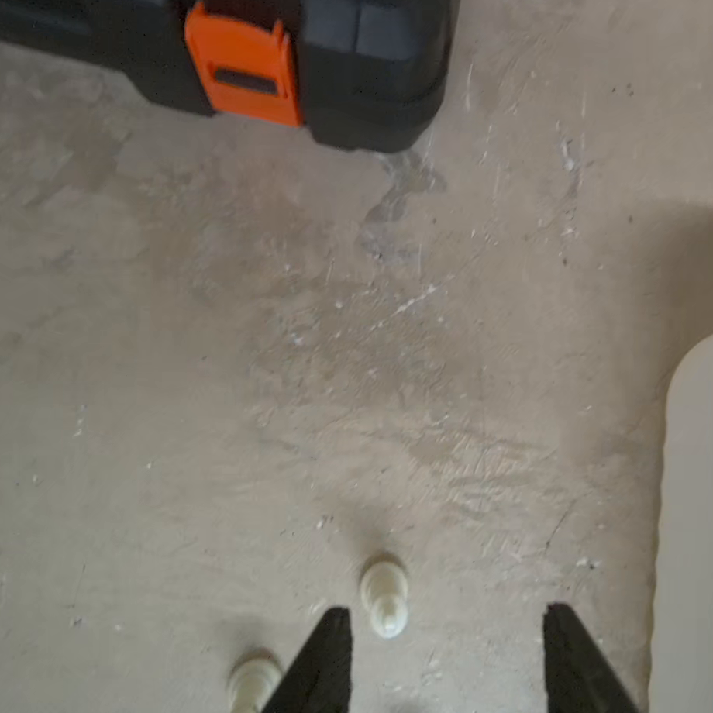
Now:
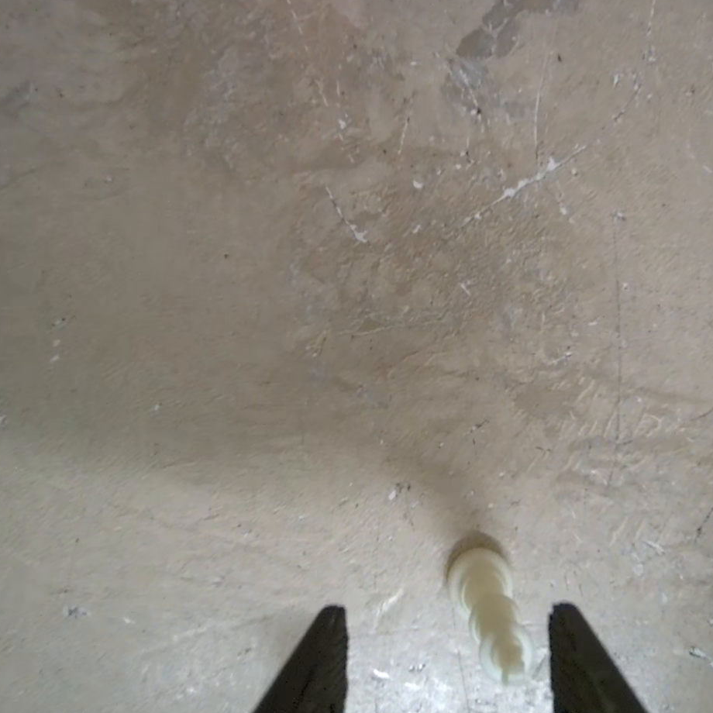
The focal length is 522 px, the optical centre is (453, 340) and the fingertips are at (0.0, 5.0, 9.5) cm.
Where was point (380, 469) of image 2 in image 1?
[310, 505]
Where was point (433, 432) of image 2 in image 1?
[350, 476]
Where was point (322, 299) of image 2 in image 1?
[271, 385]
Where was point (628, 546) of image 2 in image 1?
[496, 557]
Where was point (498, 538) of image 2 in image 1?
[398, 555]
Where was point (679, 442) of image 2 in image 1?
[529, 477]
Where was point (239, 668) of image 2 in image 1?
[201, 663]
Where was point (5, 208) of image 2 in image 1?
[51, 331]
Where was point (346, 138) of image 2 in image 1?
[289, 276]
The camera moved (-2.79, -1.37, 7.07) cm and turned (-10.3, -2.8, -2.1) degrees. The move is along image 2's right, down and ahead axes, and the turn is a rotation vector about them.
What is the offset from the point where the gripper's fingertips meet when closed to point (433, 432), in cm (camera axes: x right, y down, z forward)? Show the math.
Match in image 1: (350, 476)
Lens distortion: small
Without the rotation = (350, 476) rotated by (10.3, 2.8, 2.1) degrees = (376, 375)
Shift in x = 376 - 433 = -57 px
Pixels from centre = 376 - 453 = -77 px
Depth = (focal length * move right - pixels from centre * move ahead) / shift = (522 * (-2.79) - (-77) * 7.07) / (-57) = (-1456.38 - (-544.39)) / (-57) = -911.99 / (-57) = 16.0 cm
Right of the camera ≈ -0.6 cm
Down from the camera ≈ 2.6 cm
From the fingertips = (right, down, depth) - fingertips = (-0.6, 2.6, 16.0) - (0.0, 5.0, 9.5) = (-0.6, -2.4, 6.5) cm
Between the fingers? no
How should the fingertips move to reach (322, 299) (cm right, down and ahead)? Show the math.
Match in image 1: (271, 385)
Lens distortion: small
Without the rotation = (271, 385) rotated by (10.3, 2.8, 2.1) degrees = (299, 285)
Shift in x = 299 - 322 = -23 px
Pixels from centre = 299 - 453 = -154 px
Depth = (focal length * move right - pixels from centre * move ahead) / shift = (522 * (-2.79) - (-154) * 7.07) / (-23) = (-1456.38 - (-1088.78)) / (-23) = -367.6 / (-23) = 16.0 cm
Right of the camera = (x - centre x) * depth / focal length = (322 - 453) * 16.0 / 522 = -4.0 cm
Down from the camera = (y - centre y) * depth / focal length = (299 - 340) * 16.0 / 522 = -1.3 cm
From the fingertips = (right, down, depth) - fingertips = (-4.0, -1.3, 16.0) - (0.0, 5.0, 9.5) = (-4.0, -6.3, 6.5) cm
Between the fingers? no
